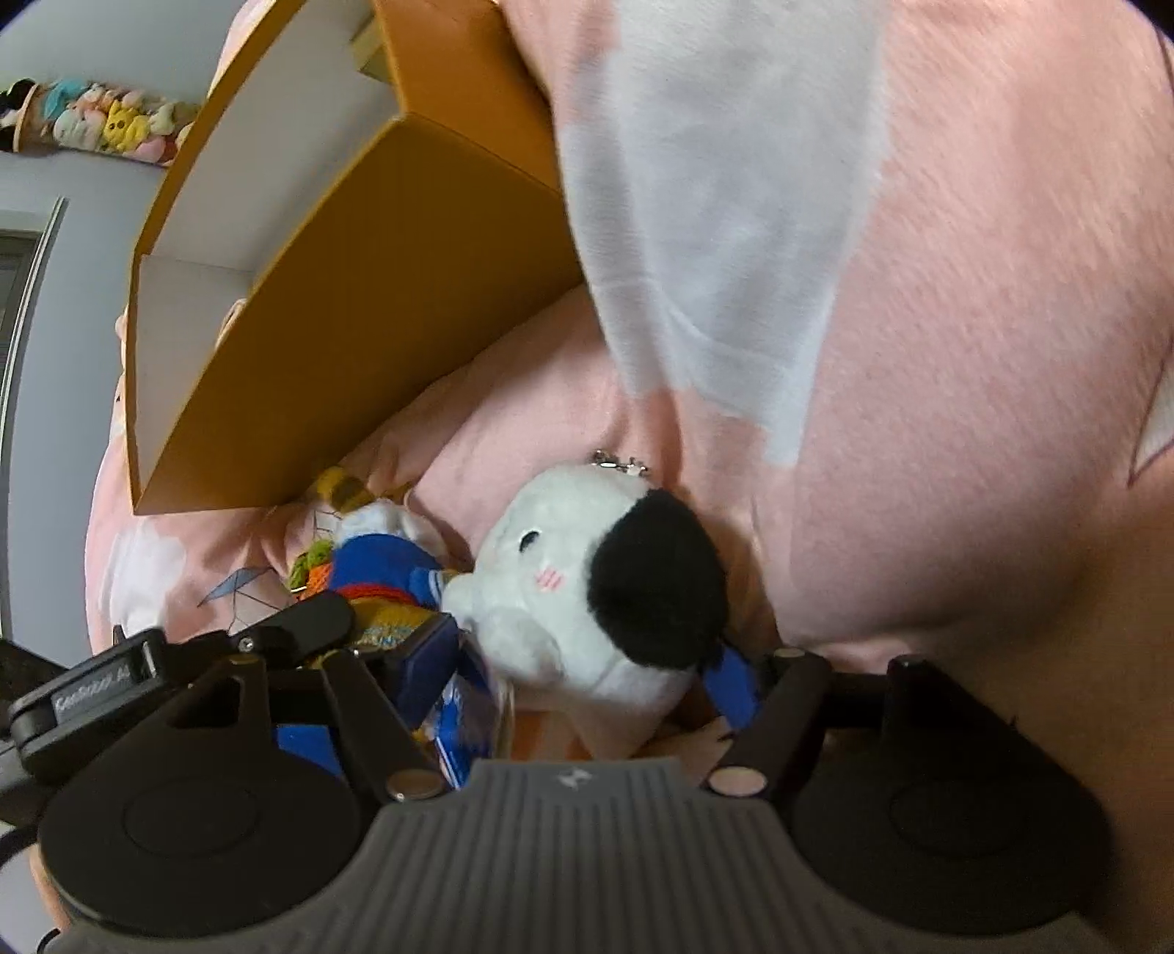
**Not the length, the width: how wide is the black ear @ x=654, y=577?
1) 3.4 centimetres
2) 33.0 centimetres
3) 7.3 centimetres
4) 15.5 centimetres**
1) 3.4 centimetres

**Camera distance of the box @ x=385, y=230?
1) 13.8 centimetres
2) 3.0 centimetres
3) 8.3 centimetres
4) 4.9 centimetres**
1) 13.8 centimetres

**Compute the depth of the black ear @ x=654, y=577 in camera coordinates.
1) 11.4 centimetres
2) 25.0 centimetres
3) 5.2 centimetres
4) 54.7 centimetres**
1) 11.4 centimetres

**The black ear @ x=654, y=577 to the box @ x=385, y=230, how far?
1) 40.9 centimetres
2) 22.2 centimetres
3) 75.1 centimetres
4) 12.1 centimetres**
4) 12.1 centimetres

